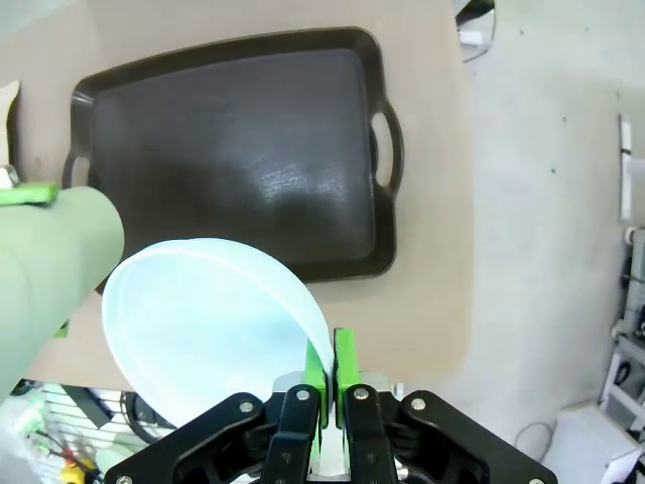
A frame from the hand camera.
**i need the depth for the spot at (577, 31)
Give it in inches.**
Roughly 46.3 inches.

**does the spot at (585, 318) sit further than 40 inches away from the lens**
Yes

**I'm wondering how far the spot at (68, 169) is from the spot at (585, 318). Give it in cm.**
~197.9 centimetres

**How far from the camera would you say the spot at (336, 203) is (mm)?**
421 millimetres or so.

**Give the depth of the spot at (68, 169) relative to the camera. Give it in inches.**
Looks like 15.0 inches.

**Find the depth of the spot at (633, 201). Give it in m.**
About 1.321 metres.

